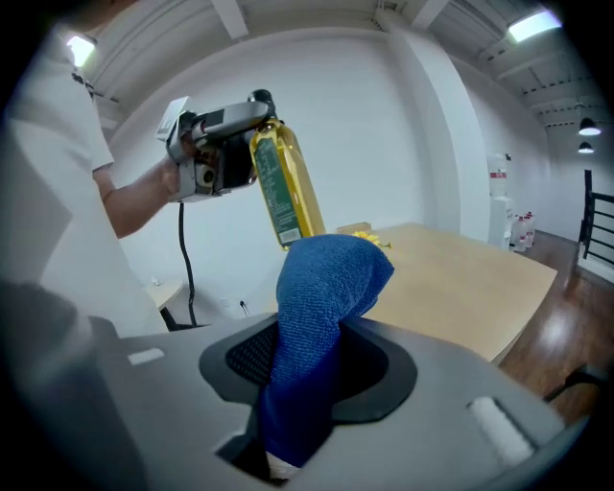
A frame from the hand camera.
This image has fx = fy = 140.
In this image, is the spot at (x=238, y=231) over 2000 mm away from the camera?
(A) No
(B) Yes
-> (A) No
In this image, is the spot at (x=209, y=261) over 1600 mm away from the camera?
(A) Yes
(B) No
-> (B) No
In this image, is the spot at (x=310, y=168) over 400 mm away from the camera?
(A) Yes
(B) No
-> (A) Yes
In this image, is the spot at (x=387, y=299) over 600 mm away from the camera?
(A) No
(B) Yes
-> (A) No
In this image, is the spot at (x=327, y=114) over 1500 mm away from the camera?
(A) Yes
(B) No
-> (B) No
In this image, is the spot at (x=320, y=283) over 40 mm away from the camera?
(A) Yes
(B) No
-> (A) Yes
